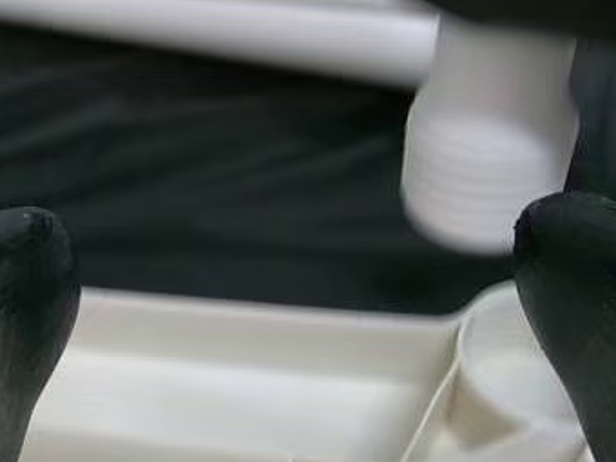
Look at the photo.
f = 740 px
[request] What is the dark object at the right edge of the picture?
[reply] A gripper finger
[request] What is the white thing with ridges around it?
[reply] A cylindrical, plastic-looking part
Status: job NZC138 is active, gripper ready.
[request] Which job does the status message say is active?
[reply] NZC138
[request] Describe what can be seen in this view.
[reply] Two dark gripper fingers come in from the left and right edges. Between them are white, plastic-looking parts: a blurry ridged cylinder at the upper right, a long white bar along the top, and a shallow off-white piece with raised edges at the bottom. Behind them is a dark, wrinkled surface.
[request] At what distance from the camera does the black cloth @ (8, 147) appear? Answer in mm. Reply in plain English.
[reply] Roughly 389 millimeters.
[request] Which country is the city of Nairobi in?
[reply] Kenya
